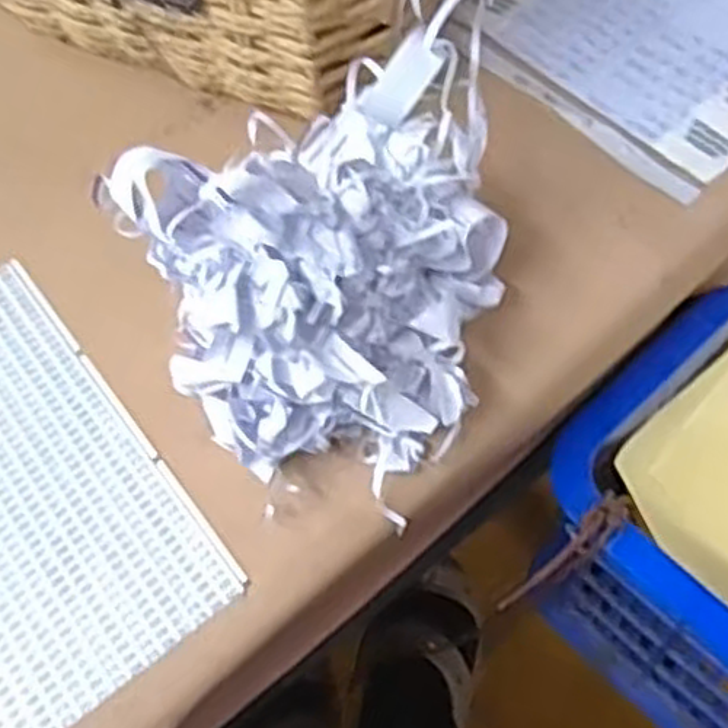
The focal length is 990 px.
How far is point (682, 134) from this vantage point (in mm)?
480

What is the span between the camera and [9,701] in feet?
1.257

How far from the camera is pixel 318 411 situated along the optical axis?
40.1 cm

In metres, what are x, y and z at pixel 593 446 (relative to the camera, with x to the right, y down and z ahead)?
(0.113, 0.040, 0.486)

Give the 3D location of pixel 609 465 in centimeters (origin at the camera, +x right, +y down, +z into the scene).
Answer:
(12.5, 5.1, 50.3)

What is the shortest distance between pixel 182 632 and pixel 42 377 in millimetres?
135

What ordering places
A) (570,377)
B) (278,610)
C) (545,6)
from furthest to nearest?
1. (545,6)
2. (570,377)
3. (278,610)

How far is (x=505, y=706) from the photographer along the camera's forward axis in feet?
3.254

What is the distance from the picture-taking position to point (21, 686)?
1.266 feet

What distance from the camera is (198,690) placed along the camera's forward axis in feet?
1.254

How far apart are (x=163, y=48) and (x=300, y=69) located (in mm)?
77

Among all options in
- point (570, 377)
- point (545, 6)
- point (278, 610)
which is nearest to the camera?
point (278, 610)

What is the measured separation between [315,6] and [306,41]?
1.6 cm

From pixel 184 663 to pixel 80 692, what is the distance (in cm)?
4.0

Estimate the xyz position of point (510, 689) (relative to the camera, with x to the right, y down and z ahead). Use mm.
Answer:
(146, 321, 995)

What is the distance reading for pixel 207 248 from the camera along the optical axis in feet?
1.121

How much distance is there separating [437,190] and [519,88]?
13.5 cm

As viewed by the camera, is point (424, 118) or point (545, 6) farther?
point (545, 6)

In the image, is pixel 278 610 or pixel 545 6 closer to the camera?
pixel 278 610

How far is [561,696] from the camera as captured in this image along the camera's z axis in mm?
1001

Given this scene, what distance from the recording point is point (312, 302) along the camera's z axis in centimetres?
35.5

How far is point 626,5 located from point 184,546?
0.364m
